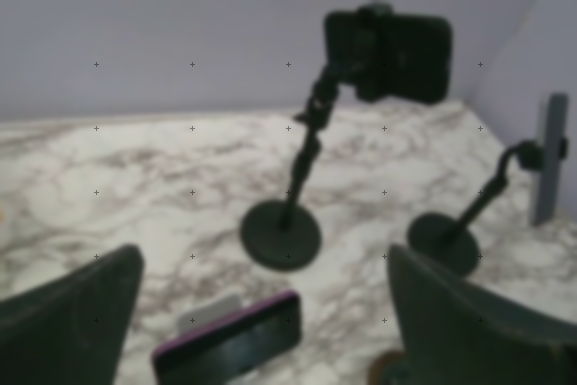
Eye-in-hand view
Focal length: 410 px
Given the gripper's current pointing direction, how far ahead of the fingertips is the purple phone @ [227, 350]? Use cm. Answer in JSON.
{"result_cm": 5.5}
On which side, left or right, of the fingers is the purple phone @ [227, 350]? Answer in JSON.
{"result": "left"}
